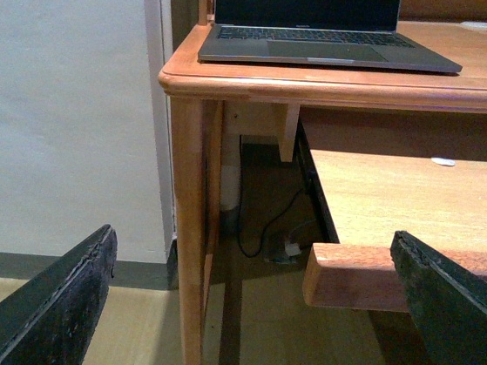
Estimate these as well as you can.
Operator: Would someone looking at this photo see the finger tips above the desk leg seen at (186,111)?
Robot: no
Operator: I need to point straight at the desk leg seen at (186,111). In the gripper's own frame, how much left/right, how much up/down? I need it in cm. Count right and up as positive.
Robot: [-4.9, -7.2]
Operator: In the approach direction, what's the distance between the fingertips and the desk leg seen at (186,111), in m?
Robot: 0.295
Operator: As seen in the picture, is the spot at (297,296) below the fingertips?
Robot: yes
